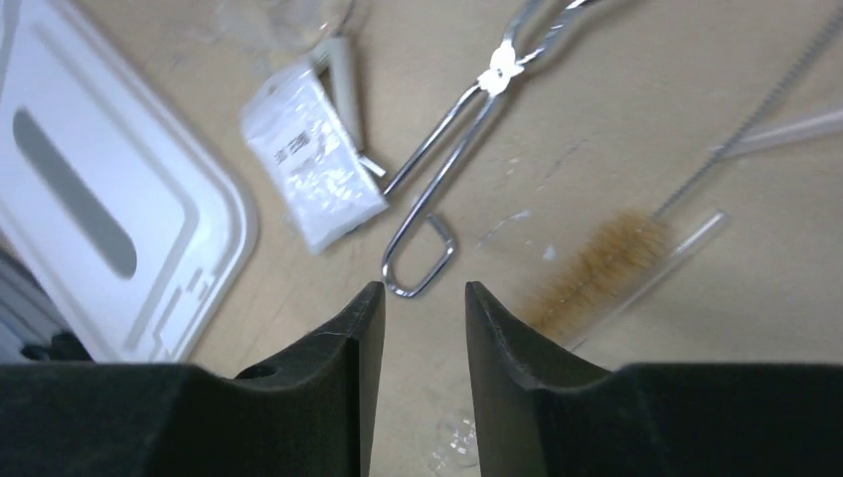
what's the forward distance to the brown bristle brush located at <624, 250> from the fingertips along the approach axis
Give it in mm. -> 29 millimeters
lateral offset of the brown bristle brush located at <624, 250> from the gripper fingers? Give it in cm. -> 8 centimeters right
